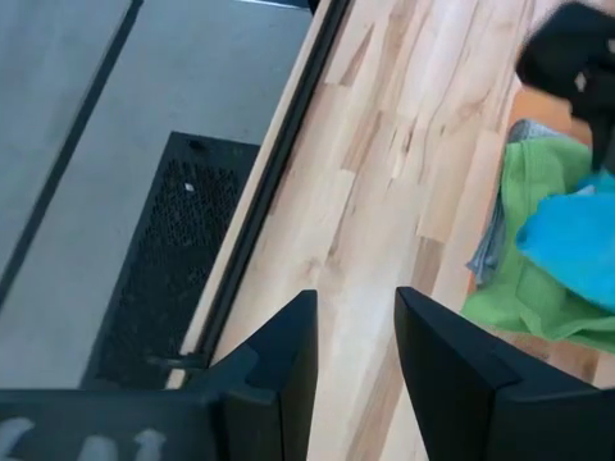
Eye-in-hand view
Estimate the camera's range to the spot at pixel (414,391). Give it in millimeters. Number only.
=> 89
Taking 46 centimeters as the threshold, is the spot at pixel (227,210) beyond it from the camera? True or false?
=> true
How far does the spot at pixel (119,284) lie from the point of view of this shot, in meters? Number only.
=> 0.898
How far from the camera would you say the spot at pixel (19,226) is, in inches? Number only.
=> 70.3
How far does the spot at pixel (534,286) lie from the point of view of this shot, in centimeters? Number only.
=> 36.2
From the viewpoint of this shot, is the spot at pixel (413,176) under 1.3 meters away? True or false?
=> true
